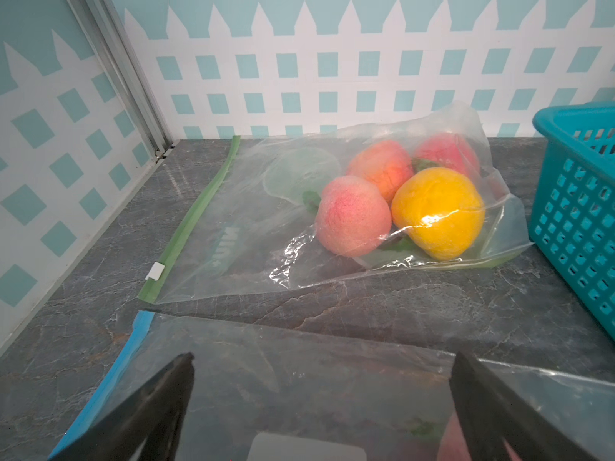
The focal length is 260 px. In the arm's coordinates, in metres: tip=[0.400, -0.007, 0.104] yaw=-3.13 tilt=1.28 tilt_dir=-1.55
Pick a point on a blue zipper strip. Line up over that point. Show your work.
Blue zipper strip: pixel (119, 363)
Spot straight below the gripper: (328, 429)
Error right in the image ~ -0.152 m
Error up in the image ~ 0.037 m
Image right, in the arm's axes = (cos(yaw), sin(yaw)) = (cos(-3.13), sin(-3.13)) = (-1.000, -0.012)
Image up, in the arm's axes = (-sin(yaw), cos(yaw)) = (0.012, -1.000)
Move = error right * image right + error up * image up = -0.152 * (-1.000, -0.012) + 0.037 * (0.012, -1.000) = (0.152, -0.035) m
Goal = tip + move = (0.400, -0.007) + (0.152, -0.035) = (0.552, -0.042) m
Length of the move = sqrt(0.152**2 + (-0.035)**2) = 0.156 m
Lined up already (within 0.02 m)? 0.156 >= 0.02, so no
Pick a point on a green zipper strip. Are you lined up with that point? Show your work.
Green zipper strip: pixel (193, 218)
Spot straight below the gripper: (328, 429)
Error right in the image ~ -0.146 m
Error up in the image ~ 0.178 m
Image right, in the arm's axes = (cos(yaw), sin(yaw)) = (cos(-3.13), sin(-3.13)) = (-1.000, -0.012)
Image up, in the arm's axes = (-sin(yaw), cos(yaw)) = (0.012, -1.000)
Move = error right * image right + error up * image up = -0.146 * (-1.000, -0.012) + 0.178 * (0.012, -1.000) = (0.148, -0.176) m
Goal = tip + move = (0.400, -0.007) + (0.148, -0.176) = (0.548, -0.183) m
Length of the move = sqrt(0.148**2 + (-0.176)**2) = 0.230 m
Lined up (within 0.02 m)? 0.230 >= 0.02, so no
